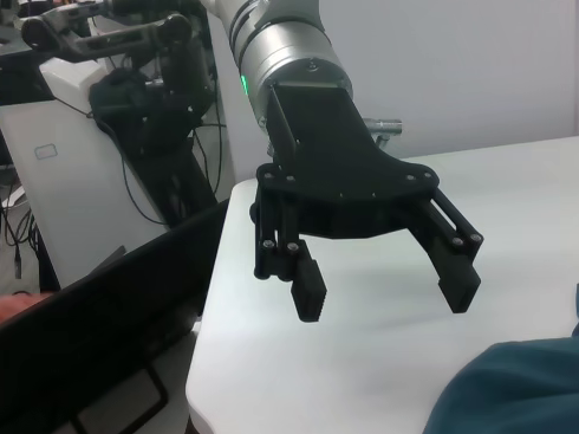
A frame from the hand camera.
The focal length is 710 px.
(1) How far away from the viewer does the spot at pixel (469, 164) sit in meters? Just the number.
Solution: 0.73
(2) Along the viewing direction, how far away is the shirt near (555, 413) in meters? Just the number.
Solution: 0.35
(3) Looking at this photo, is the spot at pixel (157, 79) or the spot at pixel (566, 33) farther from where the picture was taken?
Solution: spot at pixel (157, 79)
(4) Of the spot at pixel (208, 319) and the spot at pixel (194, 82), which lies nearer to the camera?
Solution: spot at pixel (208, 319)
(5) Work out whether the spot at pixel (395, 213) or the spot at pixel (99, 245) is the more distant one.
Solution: spot at pixel (99, 245)
